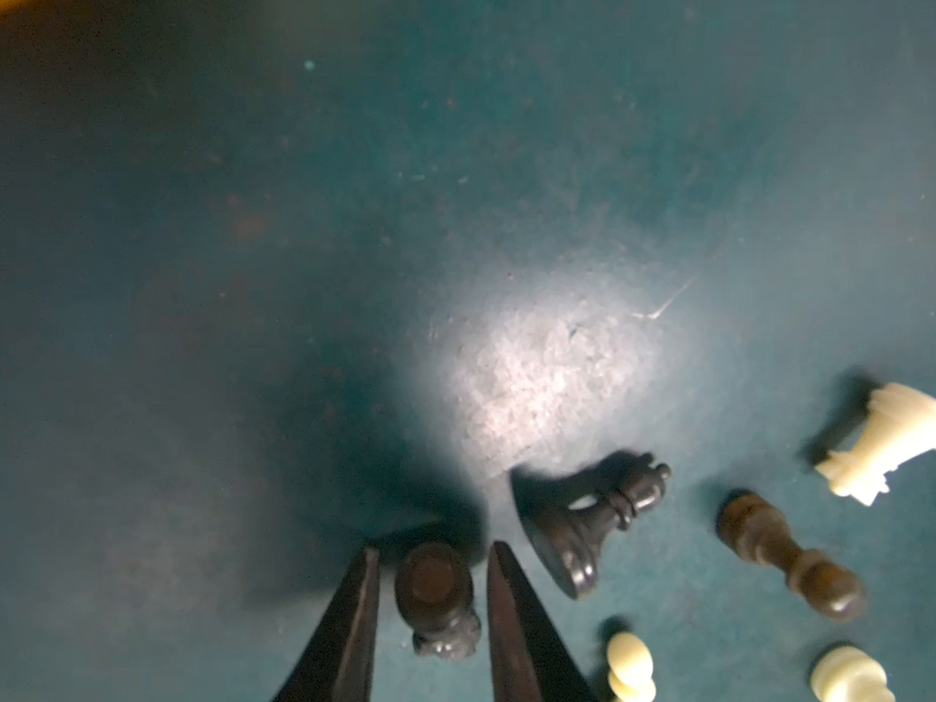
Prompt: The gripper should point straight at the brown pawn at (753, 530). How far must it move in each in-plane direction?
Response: 3.2in to the right, 0.2in up

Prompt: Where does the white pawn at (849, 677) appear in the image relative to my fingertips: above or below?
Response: Below

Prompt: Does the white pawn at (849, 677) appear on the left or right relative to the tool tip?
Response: Right

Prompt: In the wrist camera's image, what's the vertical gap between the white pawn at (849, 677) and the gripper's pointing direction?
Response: 2.0in down

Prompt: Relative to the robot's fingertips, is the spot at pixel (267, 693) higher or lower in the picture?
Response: Lower

